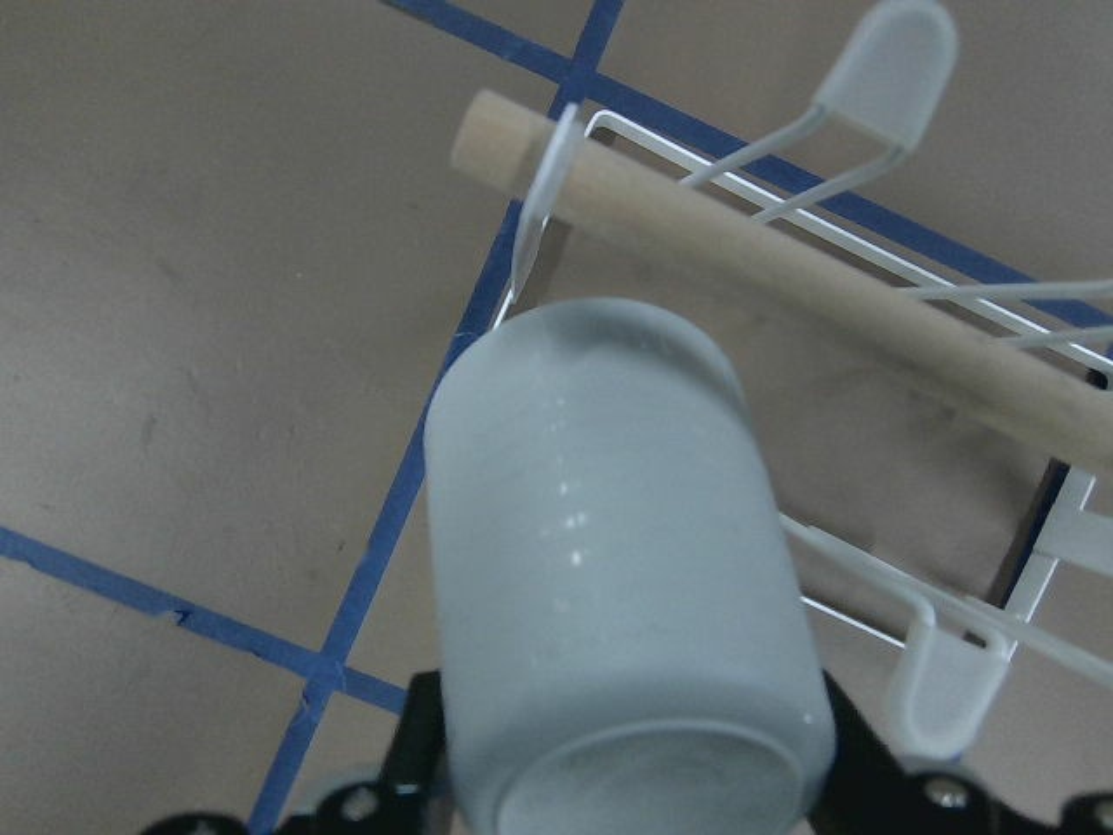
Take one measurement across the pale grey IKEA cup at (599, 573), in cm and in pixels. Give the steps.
Physical size ≈ 6.1 cm
Edge pixels: (435, 586), (791, 558)
Size in the image = √((791 - 435)² + (586 - 558)²) = 357 px
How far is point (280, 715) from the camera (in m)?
0.301
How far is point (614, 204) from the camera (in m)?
0.126
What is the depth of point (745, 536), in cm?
13.0
